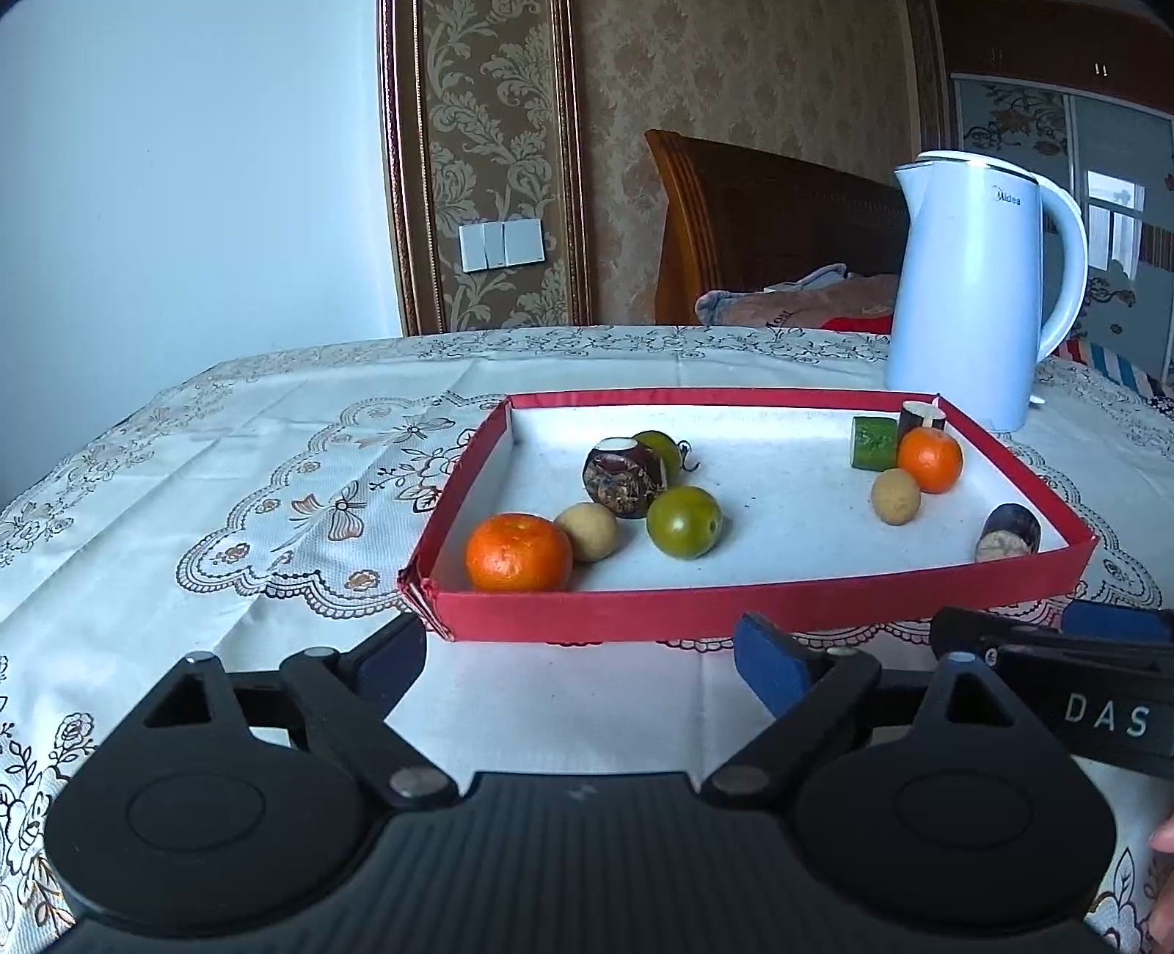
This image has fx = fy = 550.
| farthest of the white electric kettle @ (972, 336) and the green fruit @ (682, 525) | white electric kettle |
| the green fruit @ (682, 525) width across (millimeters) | 34 |
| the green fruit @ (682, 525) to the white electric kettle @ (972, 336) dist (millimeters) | 336 |
